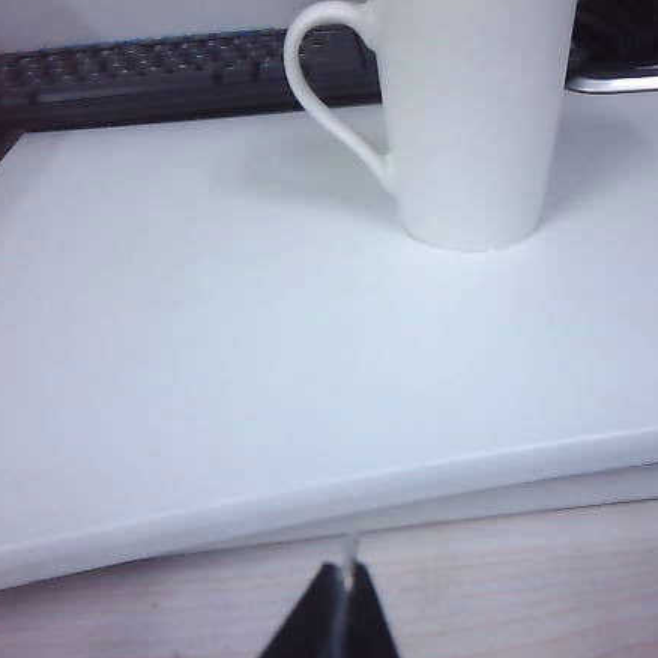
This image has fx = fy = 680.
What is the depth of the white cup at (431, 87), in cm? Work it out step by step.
True size ≈ 11.7 cm
Edge pixels: (284, 66), (560, 107)
Size in pixels = √((560 − 284)² + (107 − 66)²) = 279 px
Depth = focal length × true size / size in pixels = 680 × 11.7 / 279 = 28.5 cm
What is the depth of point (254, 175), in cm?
38.5
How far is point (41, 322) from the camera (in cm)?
27.9
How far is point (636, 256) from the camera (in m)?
0.304
